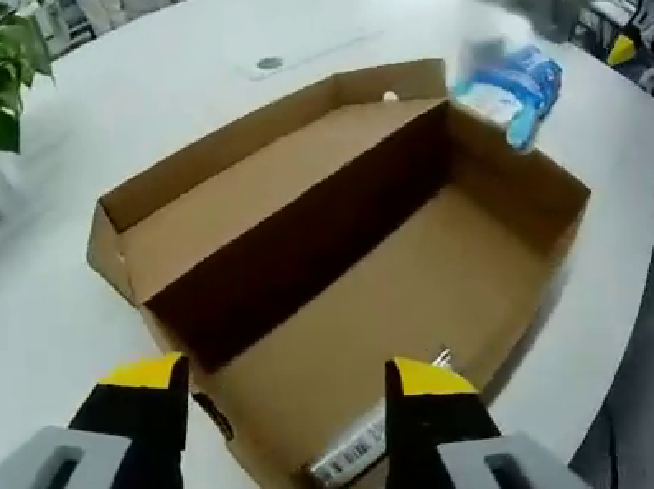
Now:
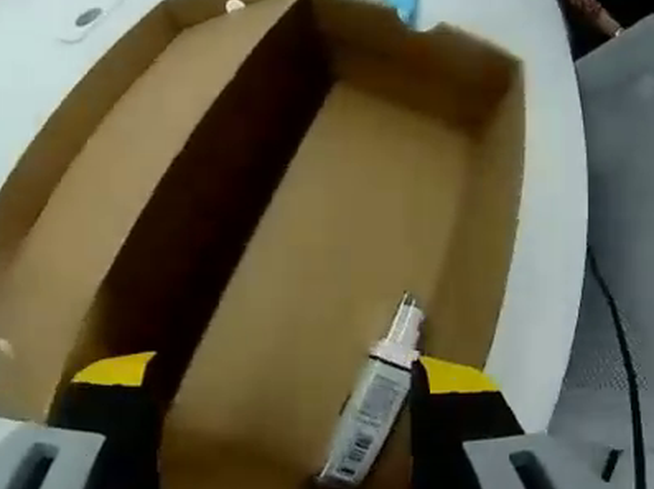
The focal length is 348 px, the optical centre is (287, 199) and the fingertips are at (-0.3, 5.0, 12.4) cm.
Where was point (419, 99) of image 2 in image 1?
[507, 213]
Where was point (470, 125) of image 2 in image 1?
[540, 244]
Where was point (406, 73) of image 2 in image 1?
[503, 187]
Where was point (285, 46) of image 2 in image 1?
[411, 141]
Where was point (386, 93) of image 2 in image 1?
[484, 201]
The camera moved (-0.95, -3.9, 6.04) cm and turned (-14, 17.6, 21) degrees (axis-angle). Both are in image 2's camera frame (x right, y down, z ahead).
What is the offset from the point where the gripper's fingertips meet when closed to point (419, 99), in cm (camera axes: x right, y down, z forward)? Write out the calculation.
Match in image 1: (507, 213)
Lens distortion: too large to triangulate
Estimated depth ≈ 25.2 cm
Right of the camera ≈ 10.3 cm
Down from the camera ≈ -7.8 cm
From the fingertips = (right, down, depth) − fingertips = (10.3, -7.8, 25.2) − (-0.3, 5.0, 12.4) = (10.6, -12.8, 12.8) cm
Between the fingers? no
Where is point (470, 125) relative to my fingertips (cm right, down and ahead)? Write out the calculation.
Match in image 1: (540, 244)
Lens distortion: too large to triangulate
Estimated depth ≈ 24.8 cm
Right of the camera ≈ 14.7 cm
Down from the camera ≈ -5.9 cm
From the fingertips = (right, down, depth) − fingertips = (14.7, -5.9, 24.8) − (-0.3, 5.0, 12.4) = (15.0, -10.9, 12.4) cm
Between the fingers? no
